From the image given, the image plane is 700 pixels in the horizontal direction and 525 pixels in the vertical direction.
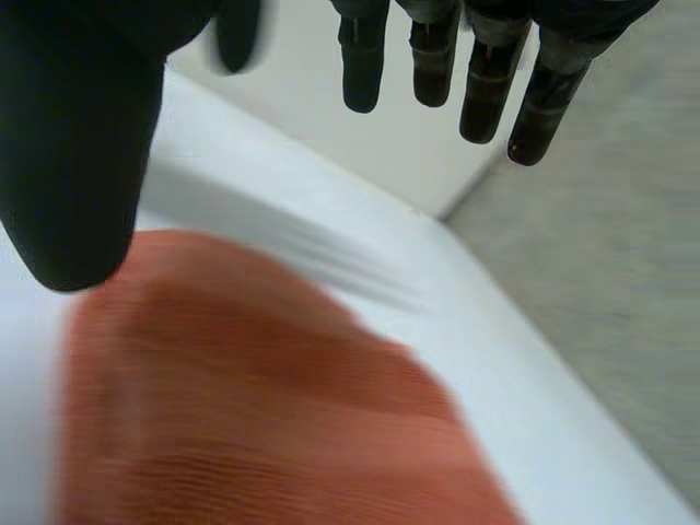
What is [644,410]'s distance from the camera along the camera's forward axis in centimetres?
53.0

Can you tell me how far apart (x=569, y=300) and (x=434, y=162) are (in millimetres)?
315

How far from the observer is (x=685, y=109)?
23.51 inches

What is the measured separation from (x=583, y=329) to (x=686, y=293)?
5.11 inches

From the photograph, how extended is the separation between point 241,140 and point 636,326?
0.557 m

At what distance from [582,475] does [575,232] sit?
0.402 meters

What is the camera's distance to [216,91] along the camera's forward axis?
56.5 centimetres

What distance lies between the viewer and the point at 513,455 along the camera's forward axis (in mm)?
317

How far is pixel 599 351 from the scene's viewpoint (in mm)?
587

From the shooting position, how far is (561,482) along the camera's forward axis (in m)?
0.330

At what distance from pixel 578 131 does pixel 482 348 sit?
467mm

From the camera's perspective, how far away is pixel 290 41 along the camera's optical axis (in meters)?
0.555

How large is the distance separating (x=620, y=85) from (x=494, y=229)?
0.965ft

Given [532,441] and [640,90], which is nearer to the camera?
[532,441]

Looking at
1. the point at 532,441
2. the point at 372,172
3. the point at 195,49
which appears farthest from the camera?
the point at 372,172

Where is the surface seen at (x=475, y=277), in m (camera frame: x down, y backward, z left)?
(0.029, -0.672, -0.201)

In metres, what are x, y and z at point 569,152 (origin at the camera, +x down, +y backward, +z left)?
(-0.176, -0.708, -0.369)

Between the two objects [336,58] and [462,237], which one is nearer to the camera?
[336,58]

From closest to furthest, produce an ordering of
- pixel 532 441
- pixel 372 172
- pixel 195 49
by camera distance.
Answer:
pixel 532 441
pixel 195 49
pixel 372 172

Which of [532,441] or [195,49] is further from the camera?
[195,49]

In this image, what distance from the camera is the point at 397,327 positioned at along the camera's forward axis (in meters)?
0.362

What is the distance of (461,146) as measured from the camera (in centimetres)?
75.7

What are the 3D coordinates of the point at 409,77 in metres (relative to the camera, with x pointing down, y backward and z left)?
(-0.271, -0.641, -0.095)
